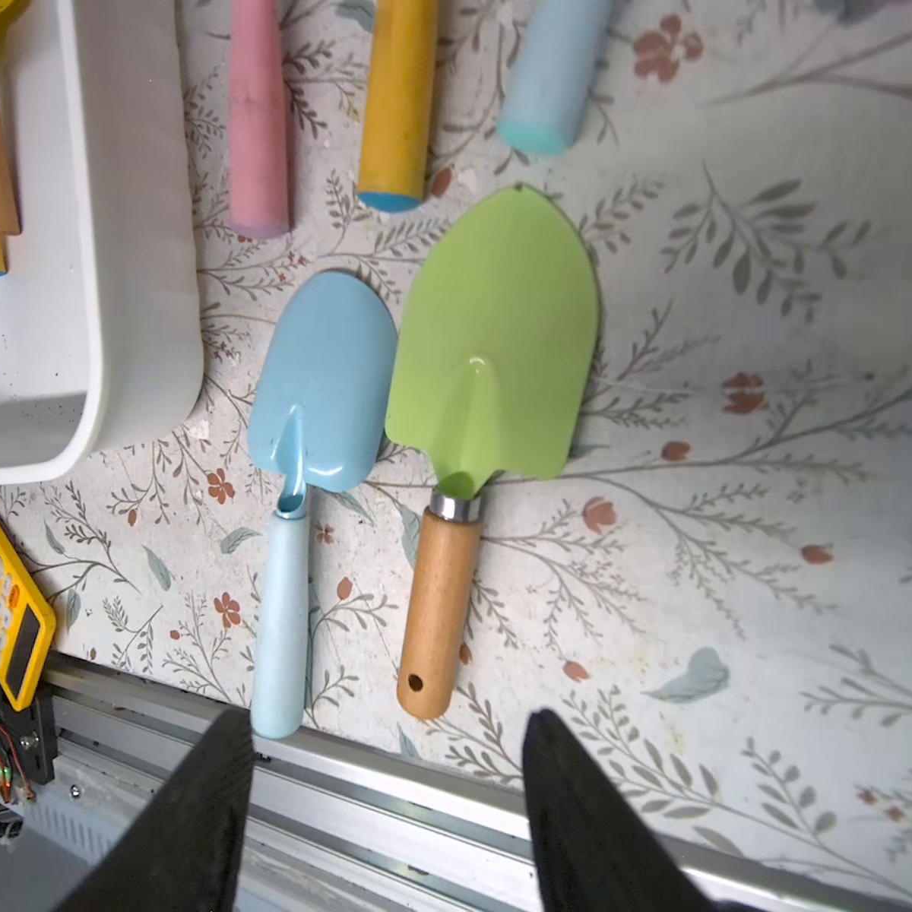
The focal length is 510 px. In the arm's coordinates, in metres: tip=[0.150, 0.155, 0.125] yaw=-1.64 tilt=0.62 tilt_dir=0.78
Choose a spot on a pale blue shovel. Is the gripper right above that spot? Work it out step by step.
Pale blue shovel: pixel (316, 425)
Spot straight below the gripper: (538, 570)
Gap right in the image ≈ -0.089 m
Gap up in the image ≈ 0.051 m
Image right, in the arm's axes = (cos(yaw), sin(yaw)) = (cos(-1.64), sin(-1.64)) = (-0.069, -0.998)
Image up, in the arm's axes = (-sin(yaw), cos(yaw)) = (0.998, -0.069)
Move = gap right · image right + gap up · image up = -0.089 · (-0.069, -0.998) + 0.051 · (0.998, -0.069) = (0.057, 0.085) m
Goal = tip + move = (0.150, 0.155) + (0.057, 0.085) = (0.207, 0.240) m
Length of the move = √(0.057² + 0.085²) = 0.102 m
Lined up (within 0.02 m)? 0.102 ≥ 0.02, so no
